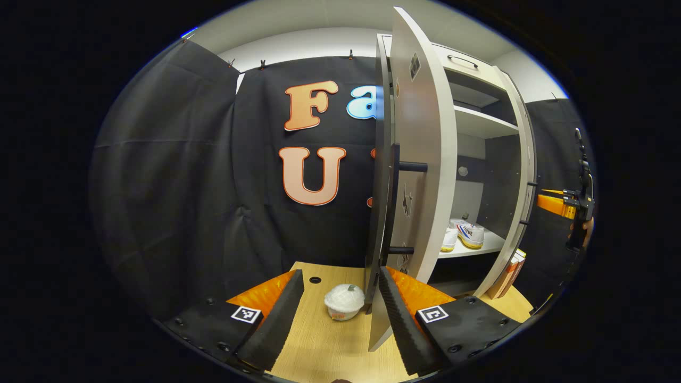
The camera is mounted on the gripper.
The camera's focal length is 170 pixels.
Operator: Is the surface at (409,310) more distant from the camera than 16 cm?
Robot: no
Operator: Does the surface at (367,313) lie farther from the camera than the surface at (435,109)?
Robot: yes
Operator: Estimate how far from the lens the surface at (449,132) is. Roughly is fine.
Robot: 11 cm
Operator: Given 150 cm, is the surface at (238,230) nearer the camera than that?
Robot: yes
Operator: i need the depth for the surface at (446,206)
Roughly is fine.
Robot: 12 cm
Operator: Not the pixel distance, the real one: how far is the surface at (269,175) from the surface at (238,230)? Roughly is fine.
Robot: 36 cm
Operator: How far off is the surface at (269,175) from whoever took this picture? Roughly is fine.
Robot: 83 cm
